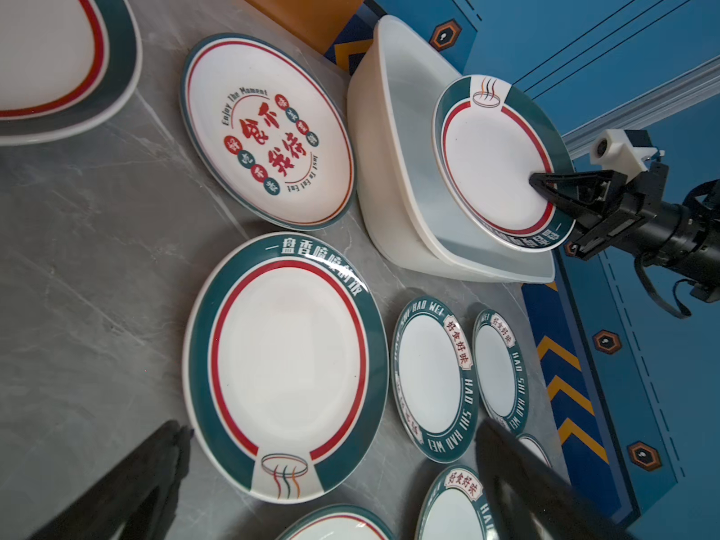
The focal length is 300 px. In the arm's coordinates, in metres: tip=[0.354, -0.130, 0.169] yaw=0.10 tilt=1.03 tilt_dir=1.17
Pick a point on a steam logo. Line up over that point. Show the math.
Steam logo: pixel (484, 98)
Spot straight below the gripper: (182, 418)
Error right in the picture ≈ 0.241 m
Error up in the picture ≈ 0.315 m
Picture right, in the arm's axes = (cos(yaw), sin(yaw)) = (cos(0.10), sin(0.10)) = (0.995, 0.100)
Picture up, in the arm's axes = (-sin(yaw), cos(yaw)) = (-0.100, 0.995)
Move = error right × picture right + error up × picture up = 0.241 × (0.995, 0.100) + 0.315 × (-0.100, 0.995) = (0.208, 0.338) m
New position = tip + move = (0.354, -0.130) + (0.208, 0.338) = (0.562, 0.208) m
Length of the move = √(0.208² + 0.338²) = 0.397 m
Lined up already (within 0.02 m)? 0.397 ≥ 0.02, so no
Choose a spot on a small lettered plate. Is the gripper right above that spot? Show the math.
Small lettered plate: pixel (433, 358)
Spot straight below the gripper: (182, 418)
Error right in the picture ≈ 0.302 m
Error up in the picture ≈ 0.054 m
Picture right, in the arm's axes = (cos(yaw), sin(yaw)) = (cos(0.10), sin(0.10)) = (0.995, 0.100)
Picture up, in the arm's axes = (-sin(yaw), cos(yaw)) = (-0.100, 0.995)
Move = error right × picture right + error up × picture up = 0.302 × (0.995, 0.100) + 0.054 × (-0.100, 0.995) = (0.295, 0.084) m
New position = tip + move = (0.354, -0.130) + (0.295, 0.084) = (0.649, -0.046) m
Length of the move = √(0.295² + 0.084²) = 0.307 m
Lined up (within 0.02 m)? 0.307 ≥ 0.02, so no
